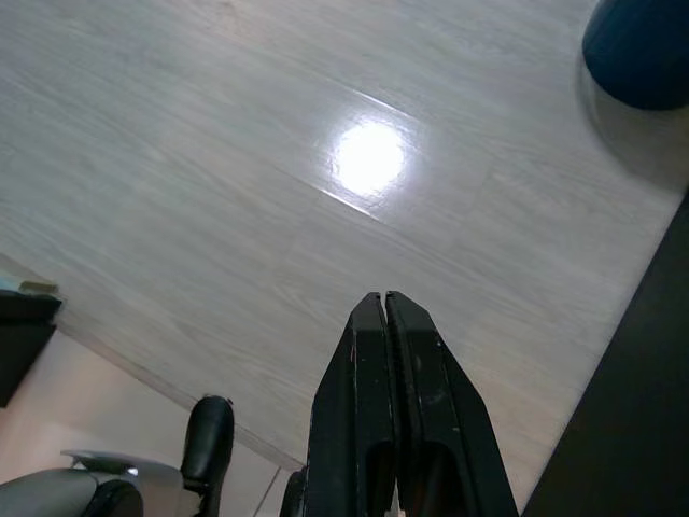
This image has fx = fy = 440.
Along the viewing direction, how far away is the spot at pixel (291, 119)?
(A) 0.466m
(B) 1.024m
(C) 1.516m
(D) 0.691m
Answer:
(D) 0.691m
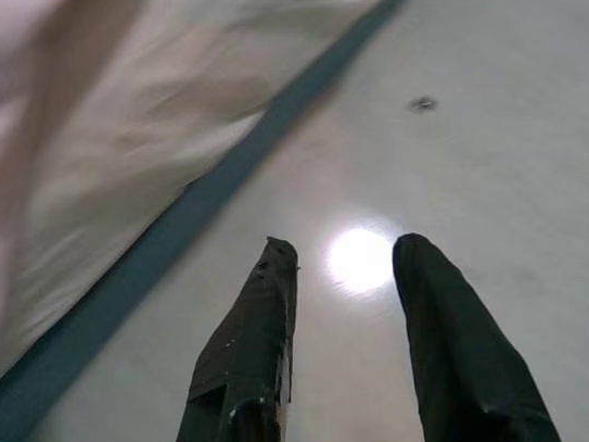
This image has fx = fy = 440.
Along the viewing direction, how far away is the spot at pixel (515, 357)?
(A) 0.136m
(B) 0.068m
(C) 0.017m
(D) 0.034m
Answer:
(B) 0.068m
